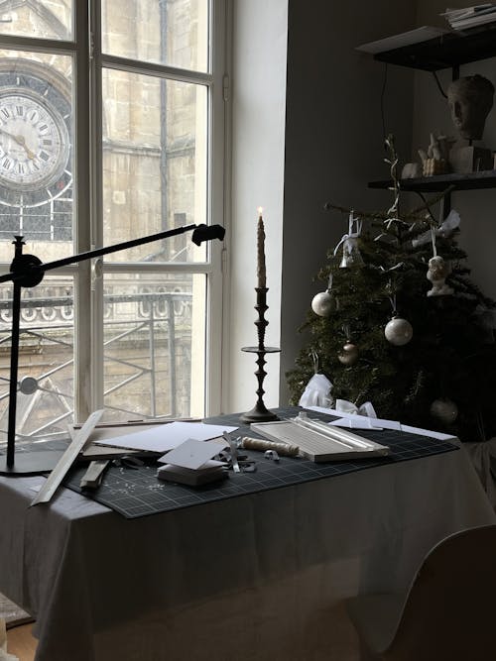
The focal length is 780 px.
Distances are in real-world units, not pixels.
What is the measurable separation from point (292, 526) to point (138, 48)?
192cm

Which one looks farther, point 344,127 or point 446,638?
point 344,127

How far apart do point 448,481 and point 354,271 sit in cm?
87

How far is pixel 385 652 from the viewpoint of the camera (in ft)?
4.84

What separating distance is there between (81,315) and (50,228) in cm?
32

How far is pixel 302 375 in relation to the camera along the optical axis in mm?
2615

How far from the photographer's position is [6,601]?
2449 millimetres

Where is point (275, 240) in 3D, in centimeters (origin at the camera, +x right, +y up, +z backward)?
(10, 33, -283)

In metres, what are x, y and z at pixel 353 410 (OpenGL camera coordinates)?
(0.30, -0.23, -2.18)

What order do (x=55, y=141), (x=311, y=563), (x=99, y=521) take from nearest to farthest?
(x=99, y=521)
(x=311, y=563)
(x=55, y=141)

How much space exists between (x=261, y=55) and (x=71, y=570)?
2.14 meters

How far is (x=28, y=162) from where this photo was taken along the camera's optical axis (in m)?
2.57

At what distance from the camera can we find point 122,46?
272cm

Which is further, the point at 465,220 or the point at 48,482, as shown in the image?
the point at 465,220

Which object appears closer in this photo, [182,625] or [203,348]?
[182,625]

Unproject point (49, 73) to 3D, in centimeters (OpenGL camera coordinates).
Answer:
(-66, 86, -259)

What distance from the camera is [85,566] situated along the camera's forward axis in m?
1.27

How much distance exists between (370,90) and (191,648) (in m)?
2.26

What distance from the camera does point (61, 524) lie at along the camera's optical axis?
4.27 feet

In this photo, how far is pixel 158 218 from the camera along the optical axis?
286cm

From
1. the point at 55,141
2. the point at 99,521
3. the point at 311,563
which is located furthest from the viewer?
the point at 55,141

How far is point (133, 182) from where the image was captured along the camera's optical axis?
2791 mm

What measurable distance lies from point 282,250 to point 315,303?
1.41 ft
